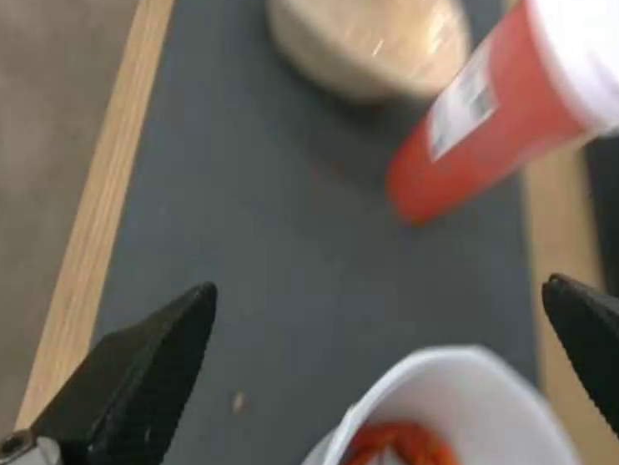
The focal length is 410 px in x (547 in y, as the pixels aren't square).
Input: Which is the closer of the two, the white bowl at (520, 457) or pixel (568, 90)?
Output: Weighing the white bowl at (520, 457) against pixel (568, 90) for camera distance, the nearer is pixel (568, 90).
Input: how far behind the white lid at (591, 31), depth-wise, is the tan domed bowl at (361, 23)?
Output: Along the depth axis, the tan domed bowl at (361, 23) lies beyond the white lid at (591, 31) by 7.0 inches.
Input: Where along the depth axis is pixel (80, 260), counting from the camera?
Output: Judging by eye, pixel (80, 260) is 9.7 inches from the camera.
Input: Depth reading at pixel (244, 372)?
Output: In this image, the depth of pixel (244, 372) is roughly 10.5 inches.
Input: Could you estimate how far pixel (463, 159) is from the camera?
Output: In camera coordinates, pixel (463, 159) has a depth of 10.9 inches.
